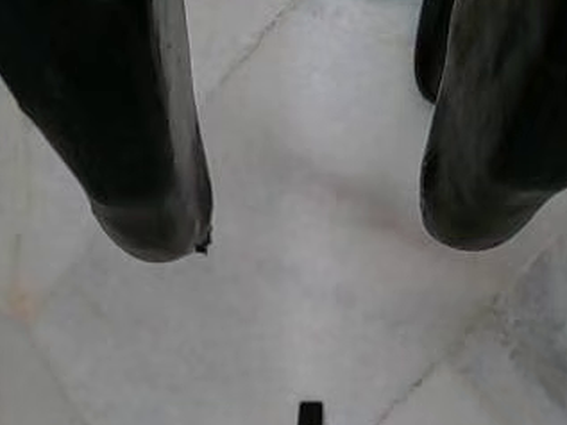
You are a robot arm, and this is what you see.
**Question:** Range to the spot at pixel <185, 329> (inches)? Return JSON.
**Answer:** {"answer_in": 26}

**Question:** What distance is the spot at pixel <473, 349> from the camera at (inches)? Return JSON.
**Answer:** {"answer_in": 25}

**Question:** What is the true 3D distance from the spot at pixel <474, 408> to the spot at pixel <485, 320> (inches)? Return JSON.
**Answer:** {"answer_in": 3}

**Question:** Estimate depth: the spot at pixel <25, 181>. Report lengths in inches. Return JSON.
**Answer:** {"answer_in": 27}

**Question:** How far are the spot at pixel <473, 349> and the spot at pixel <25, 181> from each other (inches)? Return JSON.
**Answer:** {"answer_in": 18}

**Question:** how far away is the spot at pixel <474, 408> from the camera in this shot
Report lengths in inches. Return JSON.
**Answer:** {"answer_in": 24}

